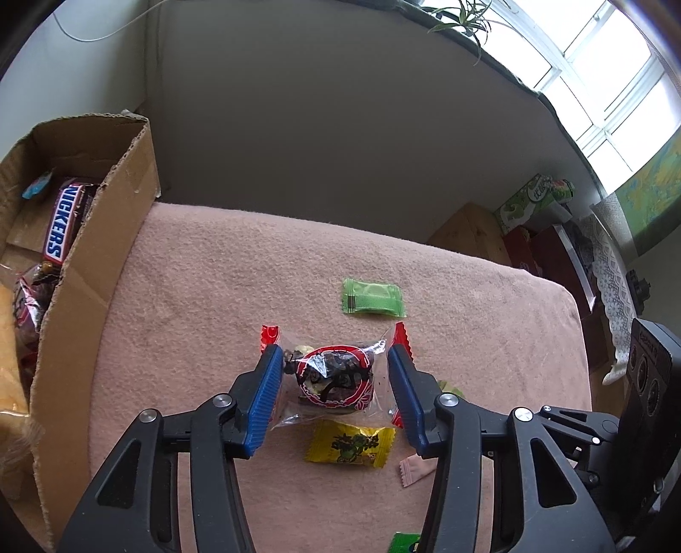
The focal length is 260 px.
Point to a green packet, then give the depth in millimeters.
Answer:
(373, 298), 178 millimeters

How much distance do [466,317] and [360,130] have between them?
0.507 m

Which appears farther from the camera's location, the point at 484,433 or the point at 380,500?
the point at 380,500

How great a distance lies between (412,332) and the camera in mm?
183

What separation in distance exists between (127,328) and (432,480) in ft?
0.736

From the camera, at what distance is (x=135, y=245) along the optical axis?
136 millimetres

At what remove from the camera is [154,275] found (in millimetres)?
134

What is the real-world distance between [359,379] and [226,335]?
0.078 metres

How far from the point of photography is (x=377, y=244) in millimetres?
206

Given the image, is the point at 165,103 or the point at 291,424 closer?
the point at 291,424

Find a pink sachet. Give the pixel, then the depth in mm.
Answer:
(415, 468), 137 mm

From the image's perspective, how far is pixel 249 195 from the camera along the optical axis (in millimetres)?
714

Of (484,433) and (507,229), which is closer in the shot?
(484,433)

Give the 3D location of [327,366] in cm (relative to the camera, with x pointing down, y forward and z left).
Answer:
(3.8, 11.5, 0.4)

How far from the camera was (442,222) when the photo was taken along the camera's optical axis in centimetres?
87.8

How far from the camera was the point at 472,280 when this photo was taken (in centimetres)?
23.1

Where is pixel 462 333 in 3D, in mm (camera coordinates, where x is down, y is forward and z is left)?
(42, 200, -107)

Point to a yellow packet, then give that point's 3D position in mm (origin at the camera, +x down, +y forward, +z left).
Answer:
(349, 443), at (90, 128, -8)

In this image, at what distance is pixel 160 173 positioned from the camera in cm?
57.2

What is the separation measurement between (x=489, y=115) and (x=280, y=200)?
2.070 feet

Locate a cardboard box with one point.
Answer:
(85, 298)
